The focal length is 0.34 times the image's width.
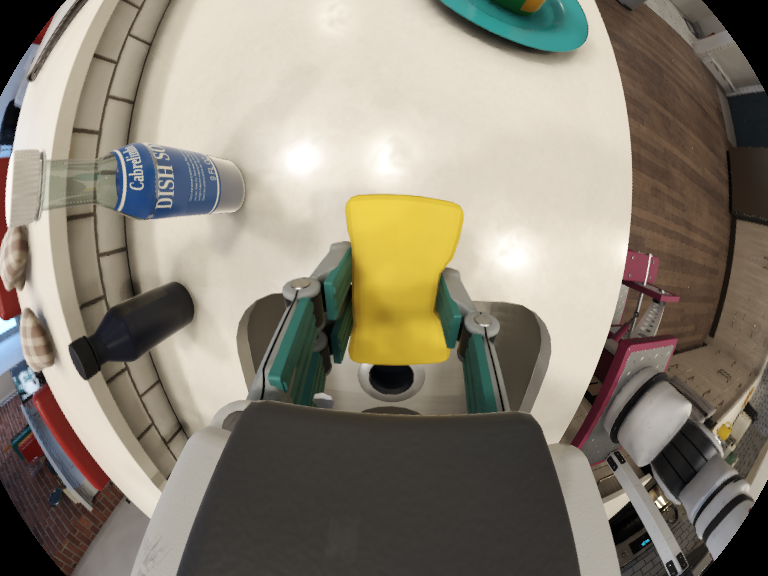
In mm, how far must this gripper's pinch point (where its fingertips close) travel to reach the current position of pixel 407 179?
113

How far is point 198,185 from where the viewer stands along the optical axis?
0.455ft

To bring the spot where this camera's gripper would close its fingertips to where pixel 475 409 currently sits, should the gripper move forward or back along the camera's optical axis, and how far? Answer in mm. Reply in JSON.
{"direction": "back", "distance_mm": 63}

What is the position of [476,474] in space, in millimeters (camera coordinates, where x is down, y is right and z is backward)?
(15, 7, -16)

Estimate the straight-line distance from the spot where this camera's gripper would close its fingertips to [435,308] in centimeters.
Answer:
2.4

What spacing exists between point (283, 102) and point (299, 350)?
226 mm

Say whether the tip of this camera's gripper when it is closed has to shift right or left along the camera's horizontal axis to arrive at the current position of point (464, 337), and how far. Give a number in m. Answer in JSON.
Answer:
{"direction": "right", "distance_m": 0.026}

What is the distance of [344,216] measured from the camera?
0.683 feet

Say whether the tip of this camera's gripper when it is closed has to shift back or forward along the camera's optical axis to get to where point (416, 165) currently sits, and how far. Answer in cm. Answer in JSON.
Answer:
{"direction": "forward", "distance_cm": 6.1}

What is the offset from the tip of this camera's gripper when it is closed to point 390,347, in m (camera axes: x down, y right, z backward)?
(0.029, -0.002, -0.009)

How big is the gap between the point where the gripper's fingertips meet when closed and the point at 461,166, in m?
0.133

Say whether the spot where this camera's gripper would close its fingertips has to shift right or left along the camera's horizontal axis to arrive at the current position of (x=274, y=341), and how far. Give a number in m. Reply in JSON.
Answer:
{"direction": "left", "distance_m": 0.036}

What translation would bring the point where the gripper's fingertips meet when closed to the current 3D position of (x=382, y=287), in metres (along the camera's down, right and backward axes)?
(-0.004, -0.006, 0.001)

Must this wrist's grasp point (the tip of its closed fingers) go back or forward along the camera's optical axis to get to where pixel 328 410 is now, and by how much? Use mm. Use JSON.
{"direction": "back", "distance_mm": 110}

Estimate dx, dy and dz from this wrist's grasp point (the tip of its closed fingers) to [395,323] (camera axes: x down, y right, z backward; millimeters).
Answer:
(15, 0, -5)

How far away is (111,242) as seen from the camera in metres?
0.196

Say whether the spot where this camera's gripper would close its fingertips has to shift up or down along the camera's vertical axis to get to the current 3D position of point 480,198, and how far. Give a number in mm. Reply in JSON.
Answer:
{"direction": "up", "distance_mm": 79}

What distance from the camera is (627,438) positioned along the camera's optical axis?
0.810 ft

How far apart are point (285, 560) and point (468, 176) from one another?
0.748 feet

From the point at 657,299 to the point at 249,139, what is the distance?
1221 millimetres
